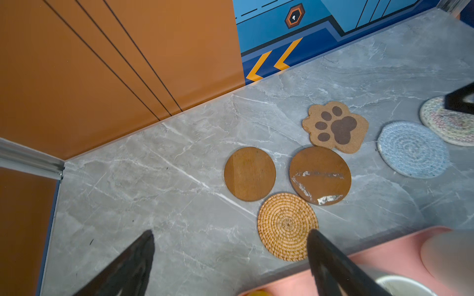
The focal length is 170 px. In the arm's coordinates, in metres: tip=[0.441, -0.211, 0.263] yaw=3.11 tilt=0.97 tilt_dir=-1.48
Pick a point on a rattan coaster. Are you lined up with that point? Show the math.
Rattan coaster: at (287, 216)
Where the gripper would land, going straight down: (253, 241)
Error right in the image ≈ 0.065 m
Error up in the image ≈ 0.036 m
Image right, in the arm's axes = (cos(yaw), sin(yaw)) = (cos(3.11), sin(3.11)) = (-1.000, 0.032)
Image up, in the arm's axes = (-sin(yaw), cos(yaw)) = (-0.032, -1.000)
Move = error right × image right + error up × image up = 0.065 × (-1.000, 0.032) + 0.036 × (-0.032, -1.000) = (-0.066, -0.034) m
Goal = tip + move = (0.441, -0.211) + (-0.066, -0.034) = (0.375, -0.245) m
Length of the move = √((-0.066)² + (-0.034)²) = 0.074 m
Lined up (within 0.02 m)? 0.074 ≥ 0.02, so no
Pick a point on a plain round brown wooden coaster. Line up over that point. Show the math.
Plain round brown wooden coaster: at (249, 171)
Where the gripper would land, going straight down: (253, 241)
Error right in the image ≈ 0.001 m
Error up in the image ≈ 0.122 m
Image right, in the arm's axes = (cos(yaw), sin(yaw)) = (cos(3.11), sin(3.11)) = (-1.000, 0.032)
Image up, in the arm's axes = (-sin(yaw), cos(yaw)) = (-0.032, -1.000)
Move = error right × image right + error up × image up = 0.001 × (-1.000, 0.032) + 0.122 × (-0.032, -1.000) = (-0.005, -0.122) m
Goal = tip + move = (0.441, -0.211) + (-0.005, -0.122) = (0.436, -0.333) m
Length of the move = √((-0.005)² + (-0.122)²) = 0.122 m
Lined up to begin with (within 0.02 m)? 0.122 ≥ 0.02, so no
